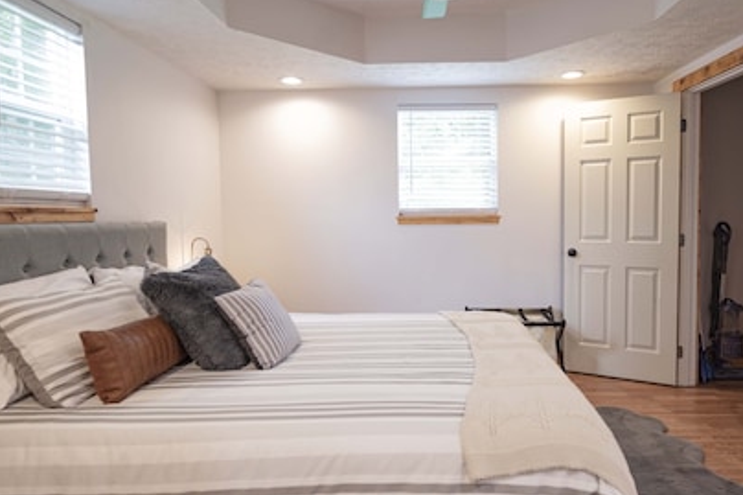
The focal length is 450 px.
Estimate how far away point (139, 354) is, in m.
1.486
